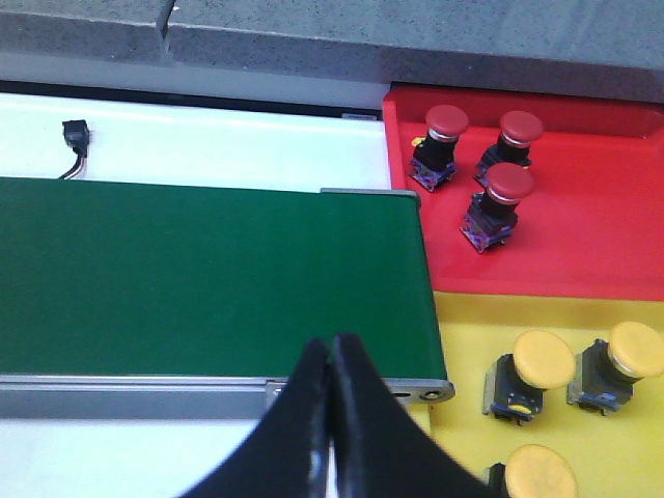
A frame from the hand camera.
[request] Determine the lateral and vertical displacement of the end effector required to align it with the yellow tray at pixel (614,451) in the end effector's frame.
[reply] The sideways and vertical offset from the gripper's axis to the yellow tray at pixel (614,451) is 19.3 cm to the right and 19.3 cm down.
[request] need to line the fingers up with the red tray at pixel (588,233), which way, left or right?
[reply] It's right for the red tray at pixel (588,233).
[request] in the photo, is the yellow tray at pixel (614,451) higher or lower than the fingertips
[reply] The yellow tray at pixel (614,451) is lower in the photo.
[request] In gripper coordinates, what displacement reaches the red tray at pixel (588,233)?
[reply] The TCP reaches the red tray at pixel (588,233) after a tool-frame translation of 23.5 cm to the right, 9.4 cm down and 35.2 cm forward.
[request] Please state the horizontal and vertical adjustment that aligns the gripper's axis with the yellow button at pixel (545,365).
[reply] It's 12.5 cm to the right and 10.9 cm down in the gripper's frame.
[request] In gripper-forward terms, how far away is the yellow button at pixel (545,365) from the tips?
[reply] The yellow button at pixel (545,365): 16.5 cm.
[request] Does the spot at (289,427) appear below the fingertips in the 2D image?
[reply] Yes.
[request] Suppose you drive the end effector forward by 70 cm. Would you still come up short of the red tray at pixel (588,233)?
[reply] No.
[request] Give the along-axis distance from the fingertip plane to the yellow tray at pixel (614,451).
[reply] Still 18.5 cm.
